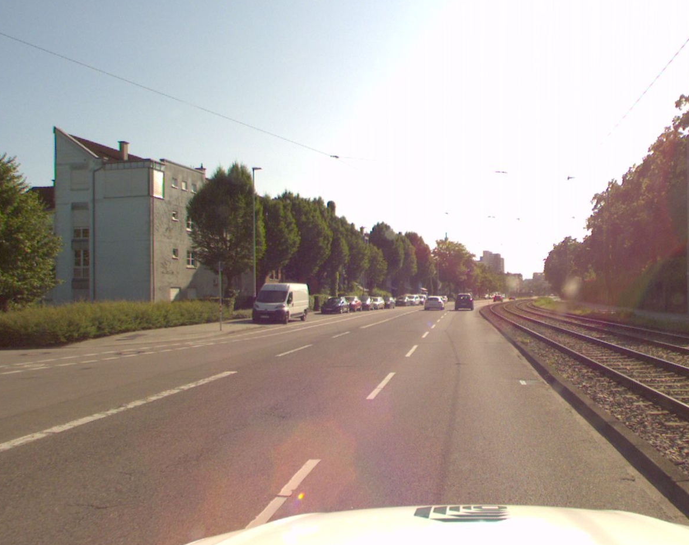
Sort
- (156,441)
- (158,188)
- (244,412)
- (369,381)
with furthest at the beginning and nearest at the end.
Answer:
(158,188)
(369,381)
(244,412)
(156,441)

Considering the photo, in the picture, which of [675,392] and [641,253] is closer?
[675,392]

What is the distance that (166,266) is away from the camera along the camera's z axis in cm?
4422

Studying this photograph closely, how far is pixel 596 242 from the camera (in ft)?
225

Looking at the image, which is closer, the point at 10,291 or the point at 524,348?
the point at 524,348

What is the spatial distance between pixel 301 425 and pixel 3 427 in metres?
3.80

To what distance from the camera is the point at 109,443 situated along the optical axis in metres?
6.68

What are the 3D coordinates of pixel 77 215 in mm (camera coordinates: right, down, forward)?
(-18236, -3923, 45014)

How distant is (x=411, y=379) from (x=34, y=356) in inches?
574

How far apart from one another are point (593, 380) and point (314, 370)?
18.8ft

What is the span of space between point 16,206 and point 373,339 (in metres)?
18.4

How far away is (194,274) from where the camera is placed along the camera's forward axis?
47.1 metres

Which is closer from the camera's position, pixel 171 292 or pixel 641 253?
pixel 171 292

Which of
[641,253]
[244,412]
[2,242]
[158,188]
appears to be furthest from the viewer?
[641,253]

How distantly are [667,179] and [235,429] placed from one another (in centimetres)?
3746

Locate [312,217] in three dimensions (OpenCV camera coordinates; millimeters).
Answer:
(-2419, -5045, 55638)

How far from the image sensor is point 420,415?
716cm

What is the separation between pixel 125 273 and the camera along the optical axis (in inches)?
1702

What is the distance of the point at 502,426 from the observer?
6.35m

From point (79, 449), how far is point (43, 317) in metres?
20.1

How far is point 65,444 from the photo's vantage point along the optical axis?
675 centimetres

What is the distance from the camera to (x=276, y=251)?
45.8m

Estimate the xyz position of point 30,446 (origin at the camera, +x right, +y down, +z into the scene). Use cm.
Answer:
(-321, 183, 674)
